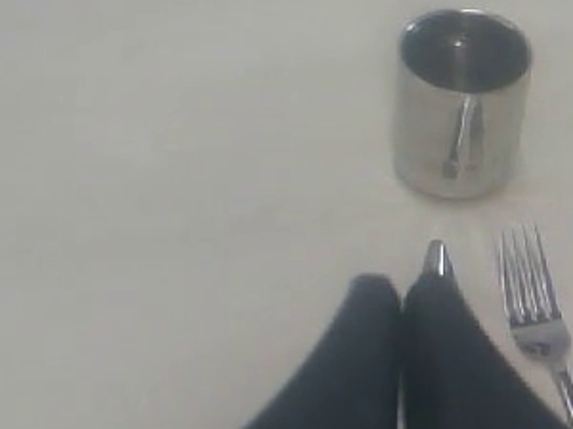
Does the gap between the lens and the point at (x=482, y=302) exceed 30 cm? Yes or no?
yes
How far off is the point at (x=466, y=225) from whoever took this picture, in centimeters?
47.7 cm
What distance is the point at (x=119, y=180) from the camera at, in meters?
0.509 m
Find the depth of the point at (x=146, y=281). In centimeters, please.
46.4 cm
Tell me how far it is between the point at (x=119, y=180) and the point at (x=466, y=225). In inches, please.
7.2 in
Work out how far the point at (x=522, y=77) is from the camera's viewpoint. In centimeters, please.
43.1 cm
